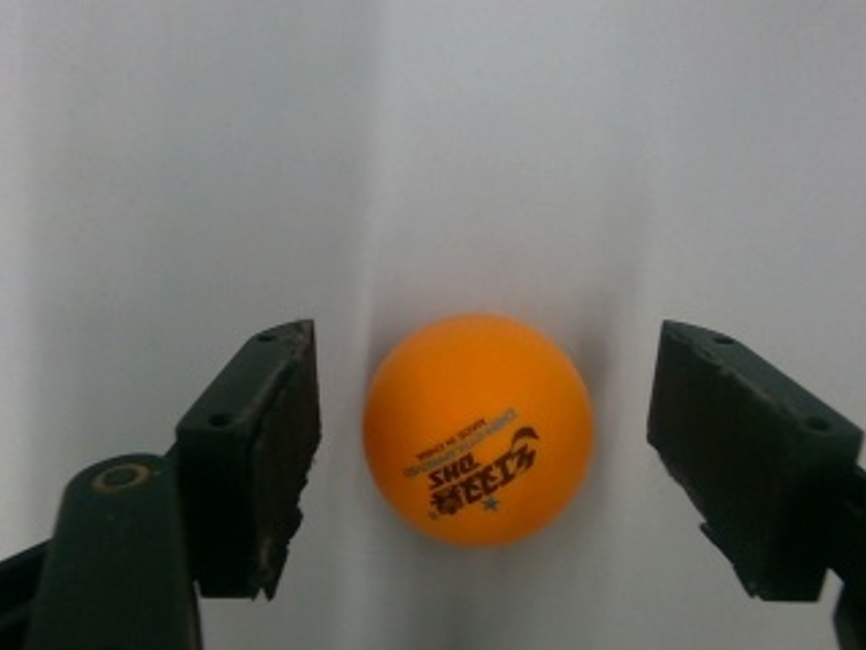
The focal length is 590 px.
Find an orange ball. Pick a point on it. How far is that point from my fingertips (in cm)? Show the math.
Where the fingertips would meet: at (485, 364), depth ≈ 11.4 cm
Orange ball: at (477, 413), depth ≈ 8.8 cm
Ahead = object depth - fingertip depth = 8.8 - 11.4 = -2.6 cm
Right of the fingertips ≈ -0.3 cm
Down from the fingertips ≈ 0.6 cm
Distance = √(ahead² + right² + down²) = √((-2.6)² + (-0.3)² + 0.6²) = 2.7 cm
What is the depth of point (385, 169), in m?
0.125
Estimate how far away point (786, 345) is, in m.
0.122
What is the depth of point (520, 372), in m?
0.091
